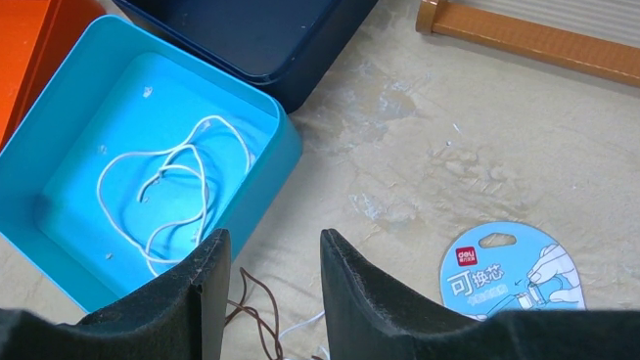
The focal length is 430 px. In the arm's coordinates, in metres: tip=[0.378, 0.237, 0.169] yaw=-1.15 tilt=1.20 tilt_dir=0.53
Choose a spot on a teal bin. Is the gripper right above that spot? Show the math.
Teal bin: pixel (131, 91)
Spot straight below the gripper: (335, 276)
Error right in the image ≈ -0.169 m
Error up in the image ≈ 0.162 m
Image right, in the arm's axes = (cos(yaw), sin(yaw)) = (cos(-1.15), sin(-1.15)) = (0.408, -0.913)
Image up, in the arm's axes = (-sin(yaw), cos(yaw)) = (0.913, 0.408)
Move = error right × image right + error up × image up = -0.169 × (0.408, -0.913) + 0.162 × (0.913, 0.408) = (0.079, 0.220) m
Goal = tip + move = (0.378, 0.237) + (0.079, 0.220) = (0.457, 0.457) m
Distance to move = √(0.079² + 0.220²) = 0.234 m
Lined up (within 0.02 m)? 0.234 ≥ 0.02, so no
